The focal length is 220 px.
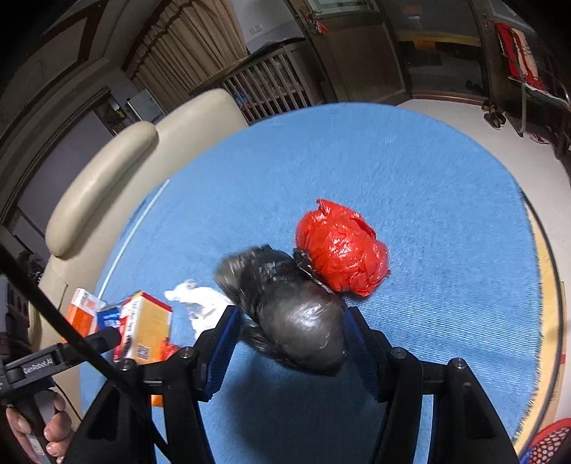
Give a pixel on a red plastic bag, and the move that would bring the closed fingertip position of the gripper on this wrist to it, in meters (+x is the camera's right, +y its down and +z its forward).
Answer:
(343,246), offset (0.034, -0.039, 0.010)

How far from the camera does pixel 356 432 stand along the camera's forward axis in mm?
99

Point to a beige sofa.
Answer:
(107,178)

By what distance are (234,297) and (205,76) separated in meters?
3.447

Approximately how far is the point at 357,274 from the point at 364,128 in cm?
28.1

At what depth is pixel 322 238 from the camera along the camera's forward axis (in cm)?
14.7

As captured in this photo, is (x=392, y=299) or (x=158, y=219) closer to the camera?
(x=392, y=299)

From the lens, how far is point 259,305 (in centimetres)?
13.4

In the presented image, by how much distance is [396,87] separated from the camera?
144.0 cm

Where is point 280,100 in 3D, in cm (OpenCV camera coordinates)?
(-7.9, -140.0, 169.4)

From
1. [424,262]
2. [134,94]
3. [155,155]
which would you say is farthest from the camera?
[134,94]

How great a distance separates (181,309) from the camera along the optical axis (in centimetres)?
23.1

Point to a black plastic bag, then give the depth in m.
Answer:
[300,328], 0.112 m

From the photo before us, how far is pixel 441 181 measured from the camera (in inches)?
7.13

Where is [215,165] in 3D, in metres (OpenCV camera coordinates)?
(-0.168, -0.197, 0.459)

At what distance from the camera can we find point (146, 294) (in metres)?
0.207

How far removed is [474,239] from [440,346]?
0.308 ft

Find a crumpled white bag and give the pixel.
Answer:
(200,303)

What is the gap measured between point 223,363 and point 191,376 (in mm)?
20

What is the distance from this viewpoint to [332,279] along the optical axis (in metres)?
0.137

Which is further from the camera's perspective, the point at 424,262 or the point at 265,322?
the point at 424,262
